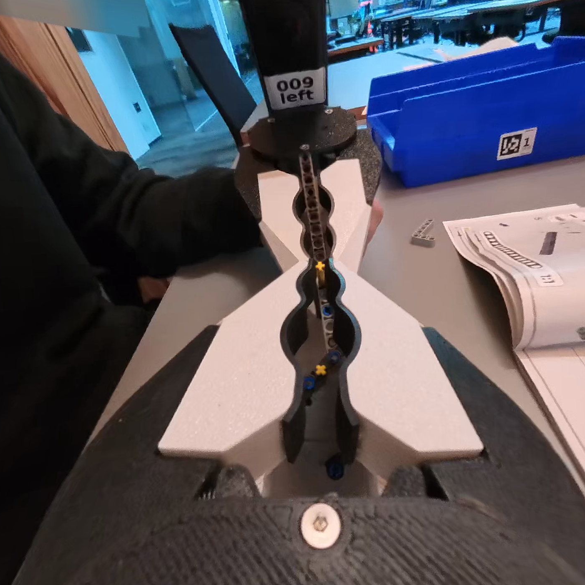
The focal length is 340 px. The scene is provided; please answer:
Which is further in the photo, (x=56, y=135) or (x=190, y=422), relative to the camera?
(x=56, y=135)

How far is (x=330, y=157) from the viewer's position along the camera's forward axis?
0.210 metres

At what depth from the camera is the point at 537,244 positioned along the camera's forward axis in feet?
0.807

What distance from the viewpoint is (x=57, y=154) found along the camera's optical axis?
0.353 metres

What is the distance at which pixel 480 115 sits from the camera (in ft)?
1.150

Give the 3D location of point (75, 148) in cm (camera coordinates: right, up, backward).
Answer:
(-22.5, 15.3, -37.7)

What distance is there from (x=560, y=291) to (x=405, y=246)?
154 millimetres

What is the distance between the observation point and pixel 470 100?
34.0cm

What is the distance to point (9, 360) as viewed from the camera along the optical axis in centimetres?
25.9

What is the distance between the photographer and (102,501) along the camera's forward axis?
0.059 m

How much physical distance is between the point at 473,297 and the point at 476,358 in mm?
60

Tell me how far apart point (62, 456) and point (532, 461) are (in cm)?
29.0

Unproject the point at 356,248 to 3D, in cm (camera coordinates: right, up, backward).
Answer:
(3.5, 2.4, -17.3)

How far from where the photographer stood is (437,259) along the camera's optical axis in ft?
0.949

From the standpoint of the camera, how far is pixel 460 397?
7.1 cm

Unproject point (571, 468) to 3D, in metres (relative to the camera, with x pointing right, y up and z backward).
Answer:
(0.131, -0.082, -0.145)

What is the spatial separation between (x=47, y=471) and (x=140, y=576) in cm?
25.5

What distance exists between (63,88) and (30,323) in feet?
2.269

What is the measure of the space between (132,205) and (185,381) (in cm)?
36.9
